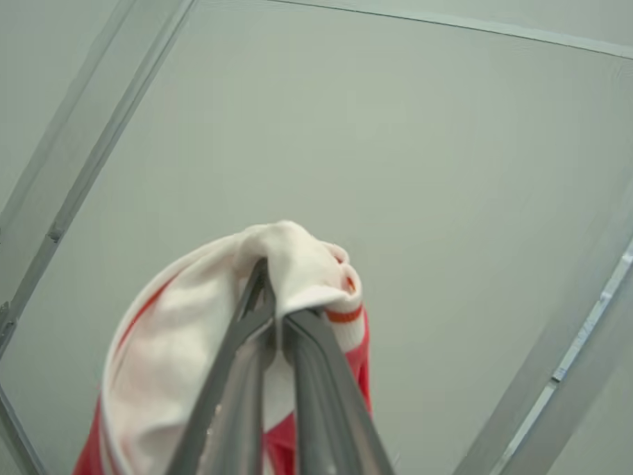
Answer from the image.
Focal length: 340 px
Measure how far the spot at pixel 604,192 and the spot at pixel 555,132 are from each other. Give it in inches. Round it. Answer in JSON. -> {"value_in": 3}
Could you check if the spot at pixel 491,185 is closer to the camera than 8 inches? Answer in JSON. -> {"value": false}
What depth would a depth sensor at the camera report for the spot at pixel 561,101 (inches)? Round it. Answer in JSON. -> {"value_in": 17}
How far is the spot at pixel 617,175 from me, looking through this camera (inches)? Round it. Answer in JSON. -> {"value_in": 16}
